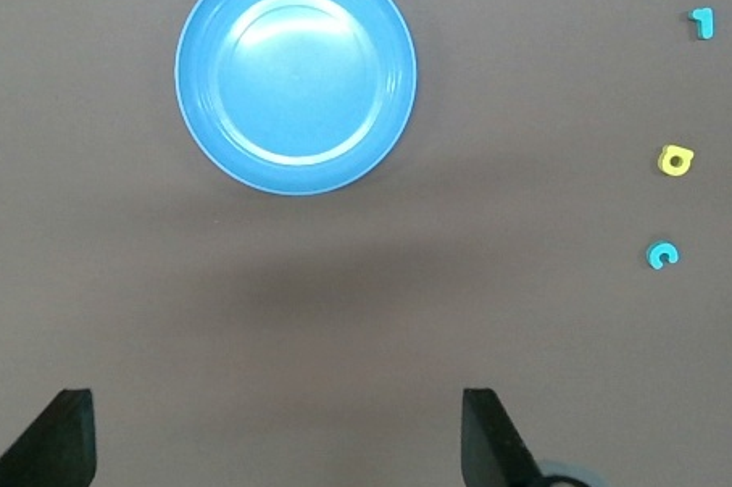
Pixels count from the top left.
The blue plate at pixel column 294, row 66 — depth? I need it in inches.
20.8 inches

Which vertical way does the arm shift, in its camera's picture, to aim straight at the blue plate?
up

